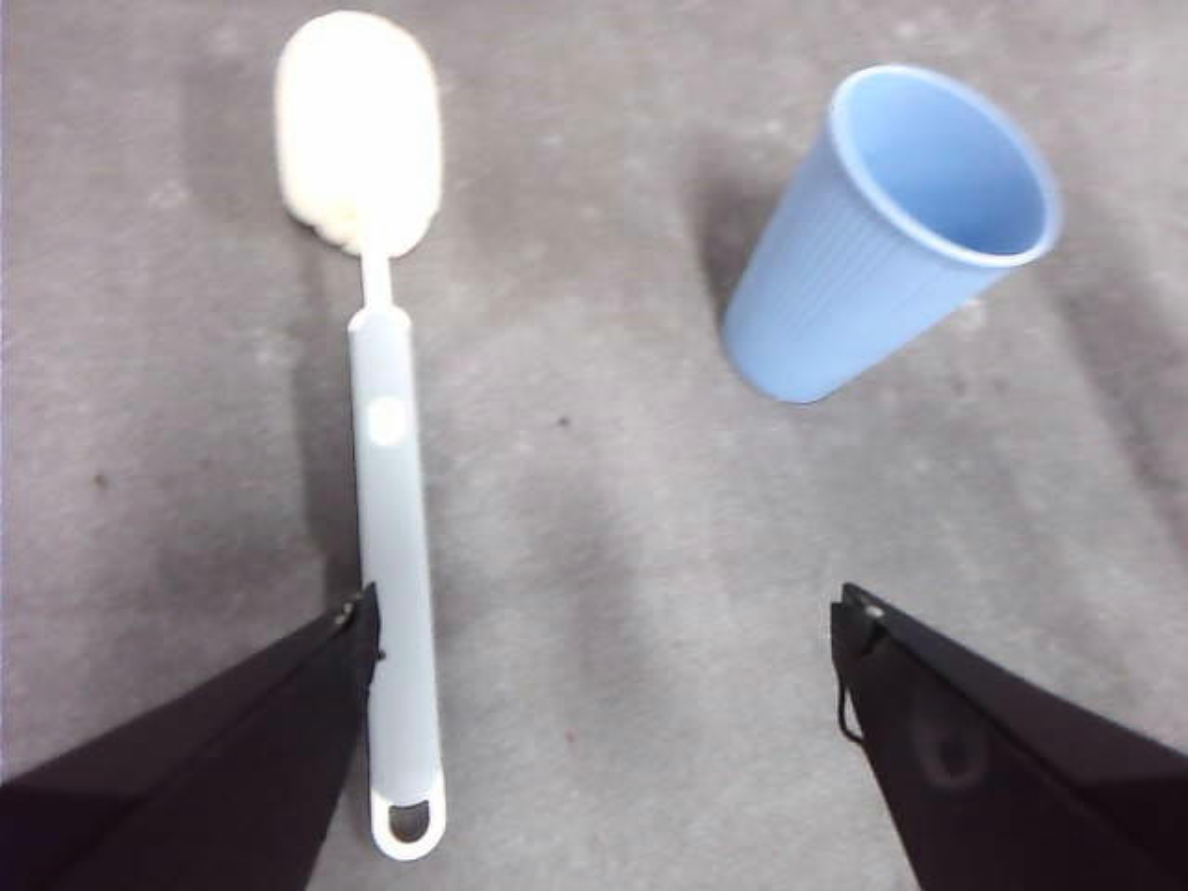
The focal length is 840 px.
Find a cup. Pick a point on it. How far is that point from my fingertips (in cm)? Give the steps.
Where the fingertips would meet: pixel (608, 617), depth ≈ 13.3 cm
Cup: pixel (921, 195), depth ≈ 31.3 cm
Forward = object depth - fingertip depth = 31.3 - 13.3 = 18.0 cm
Right of the fingertips ≈ 11.6 cm
Down from the fingertips ≈ -12.0 cm
Total distance = sqrt(forward^2 + right^2 + down^2) = sqrt(18.0^2 + 11.6^2 + (-12.0)^2) = 24.5 cm
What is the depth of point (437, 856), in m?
0.229
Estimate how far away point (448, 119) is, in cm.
36.3
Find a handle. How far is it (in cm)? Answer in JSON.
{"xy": [401, 706], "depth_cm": 23.1}
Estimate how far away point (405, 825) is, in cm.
22.9
